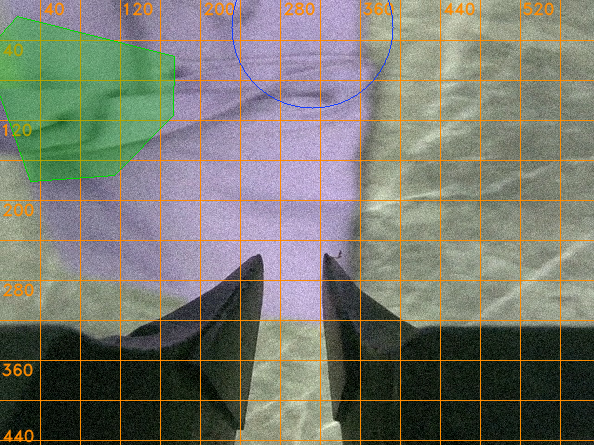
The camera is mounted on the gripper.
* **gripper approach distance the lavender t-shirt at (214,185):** 9 cm
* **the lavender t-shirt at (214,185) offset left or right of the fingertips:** 6 cm to the left
